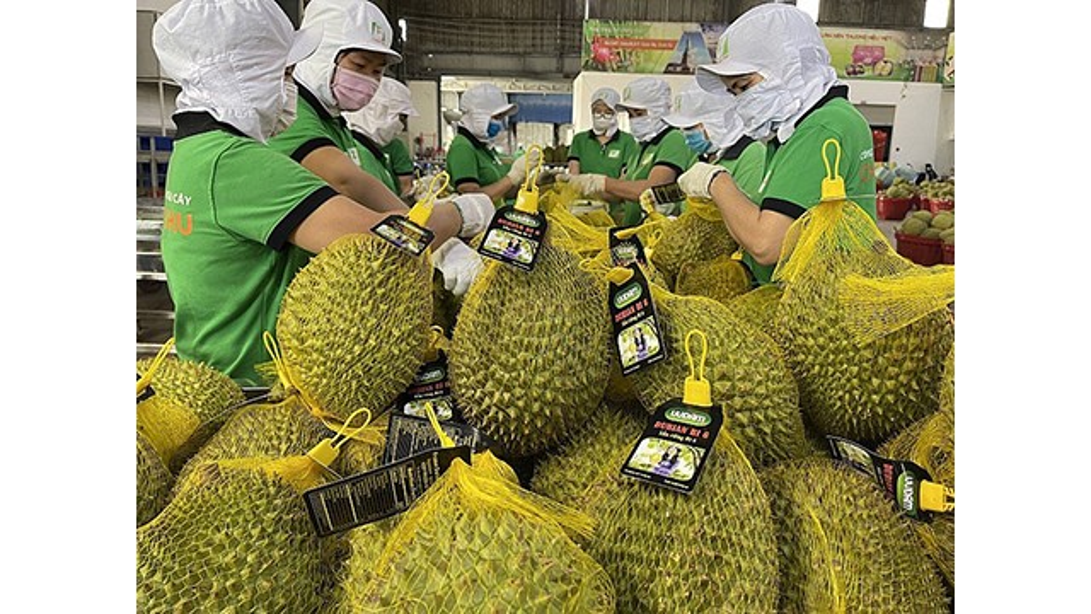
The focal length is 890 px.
**Question:** Say the depth of the sleeve of shirt at (265, 195).
**Answer:** 4.2 feet

**Question:** What's the spatial distance between the white face mask at (764, 108) and the yellow mesh net bag at (856, 321)?
**Answer:** 3.4 feet

**Question:** For the yellow cable tie at (696, 376) and the white face mask at (764, 108), whose distance to the camera is larger?
**Answer:** the white face mask

**Question:** Pick the nearer of the hang tag at (377, 492) and the point at (305, 227).
**Answer:** the hang tag at (377, 492)

